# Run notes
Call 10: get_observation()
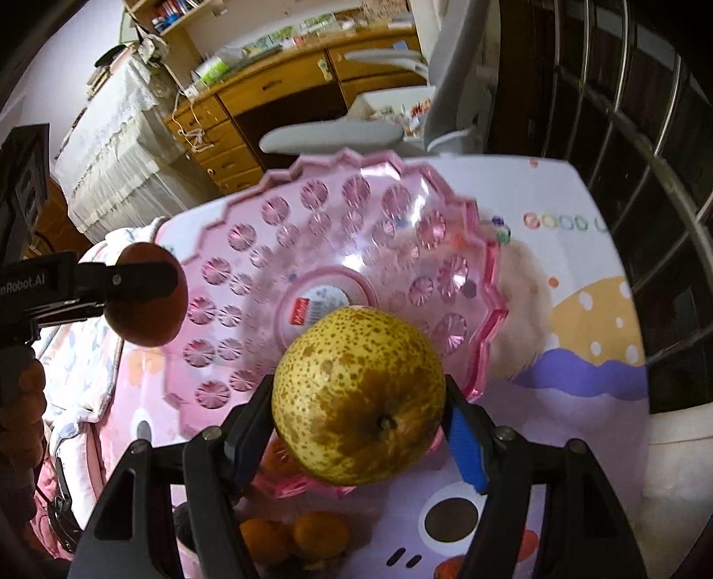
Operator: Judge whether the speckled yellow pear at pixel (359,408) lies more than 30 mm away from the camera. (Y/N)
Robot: Y
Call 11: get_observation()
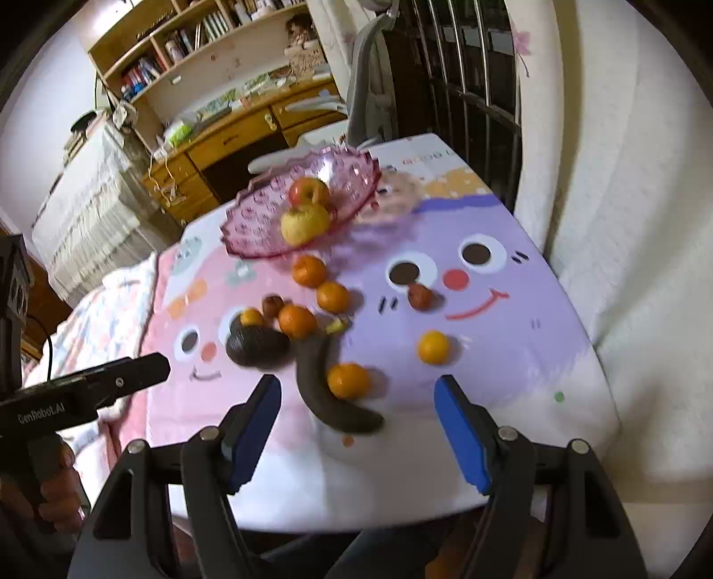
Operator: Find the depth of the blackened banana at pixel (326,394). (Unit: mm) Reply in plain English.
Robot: Maybe 268 mm.
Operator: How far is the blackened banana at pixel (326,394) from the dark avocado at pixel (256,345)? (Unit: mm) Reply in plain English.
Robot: ~101 mm
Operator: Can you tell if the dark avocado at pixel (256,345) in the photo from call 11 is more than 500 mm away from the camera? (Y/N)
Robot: N
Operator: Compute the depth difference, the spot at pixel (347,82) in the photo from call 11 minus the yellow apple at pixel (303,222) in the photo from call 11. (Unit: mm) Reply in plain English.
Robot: By about 440 mm.
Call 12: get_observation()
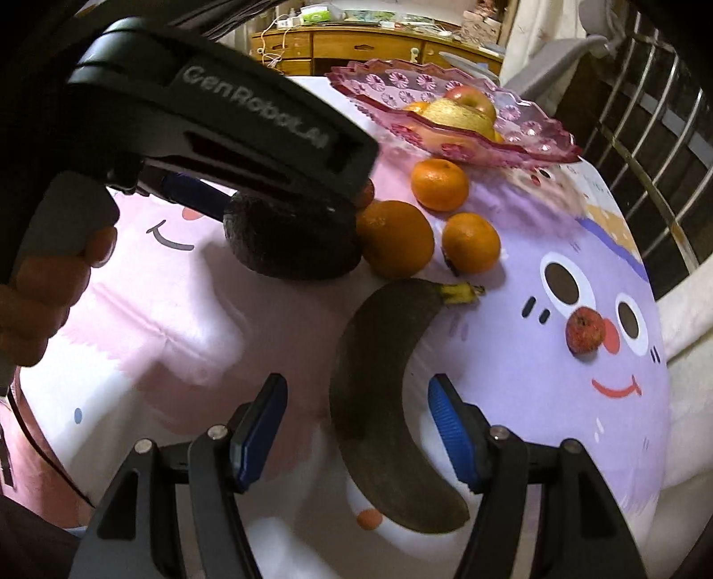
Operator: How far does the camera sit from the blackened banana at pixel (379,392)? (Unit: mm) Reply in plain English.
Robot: It's roughly 110 mm from the lens.
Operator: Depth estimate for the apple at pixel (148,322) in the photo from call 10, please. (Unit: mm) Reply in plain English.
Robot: Somewhere near 123 mm.
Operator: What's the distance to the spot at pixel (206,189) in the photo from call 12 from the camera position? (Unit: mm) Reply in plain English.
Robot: About 139 mm from the camera.
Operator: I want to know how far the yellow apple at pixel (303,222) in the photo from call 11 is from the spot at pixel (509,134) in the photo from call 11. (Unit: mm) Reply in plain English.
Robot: It's about 473 mm.
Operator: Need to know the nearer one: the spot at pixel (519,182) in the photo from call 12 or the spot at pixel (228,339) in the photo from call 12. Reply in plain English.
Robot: Going with the spot at pixel (228,339) in the photo from call 12.
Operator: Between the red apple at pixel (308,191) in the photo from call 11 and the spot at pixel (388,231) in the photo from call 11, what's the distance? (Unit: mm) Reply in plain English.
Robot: Straight line: 150 mm.
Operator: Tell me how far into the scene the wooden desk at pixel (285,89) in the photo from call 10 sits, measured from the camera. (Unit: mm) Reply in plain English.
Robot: Maybe 774 mm.
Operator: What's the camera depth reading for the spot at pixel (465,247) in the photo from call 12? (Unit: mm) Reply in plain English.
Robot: Close to 149 mm.
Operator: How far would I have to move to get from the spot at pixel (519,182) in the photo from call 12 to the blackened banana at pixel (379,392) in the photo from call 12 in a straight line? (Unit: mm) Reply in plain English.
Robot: I get 270 mm.
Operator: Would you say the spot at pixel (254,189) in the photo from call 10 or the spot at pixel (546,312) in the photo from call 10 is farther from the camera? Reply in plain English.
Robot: The spot at pixel (254,189) in the photo from call 10, by depth.
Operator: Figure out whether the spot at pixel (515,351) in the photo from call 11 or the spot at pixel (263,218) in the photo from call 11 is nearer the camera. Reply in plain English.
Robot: The spot at pixel (515,351) in the photo from call 11 is in front.
